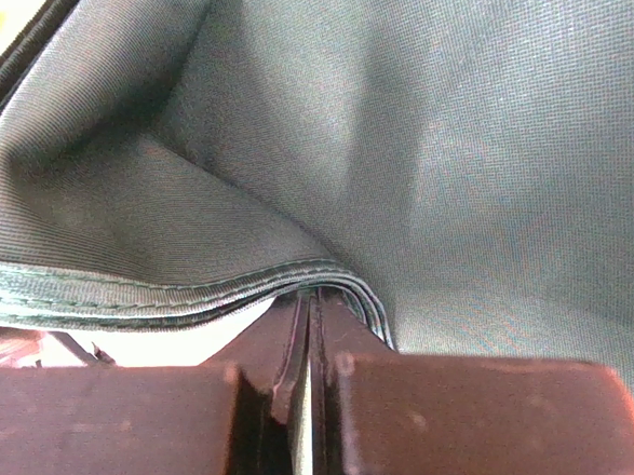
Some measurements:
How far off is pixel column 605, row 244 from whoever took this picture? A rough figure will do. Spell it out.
Nine centimetres.
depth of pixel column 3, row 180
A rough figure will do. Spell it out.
Ten centimetres.
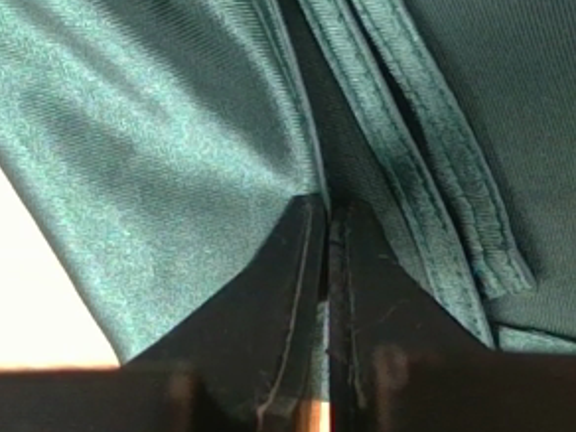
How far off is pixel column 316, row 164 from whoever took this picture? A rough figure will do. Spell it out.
Fourteen centimetres.
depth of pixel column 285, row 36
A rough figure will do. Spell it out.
Thirteen centimetres.
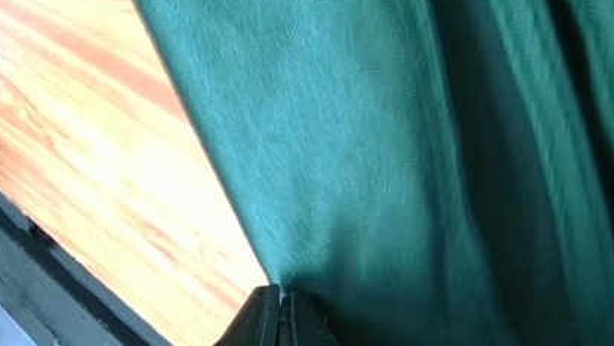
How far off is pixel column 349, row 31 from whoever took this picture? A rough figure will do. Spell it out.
Eleven centimetres.
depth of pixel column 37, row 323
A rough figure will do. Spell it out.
Forty-one centimetres.
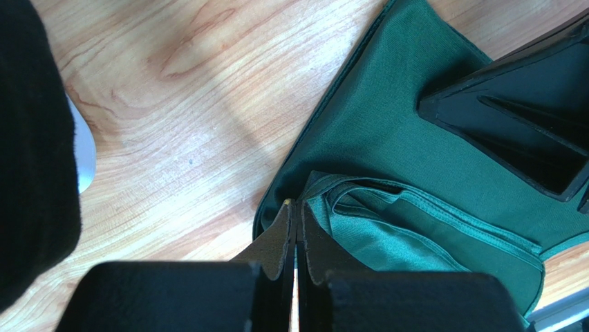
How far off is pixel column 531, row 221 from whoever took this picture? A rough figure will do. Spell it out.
Twenty-three centimetres.
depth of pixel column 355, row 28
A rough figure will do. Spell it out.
Fifteen centimetres.
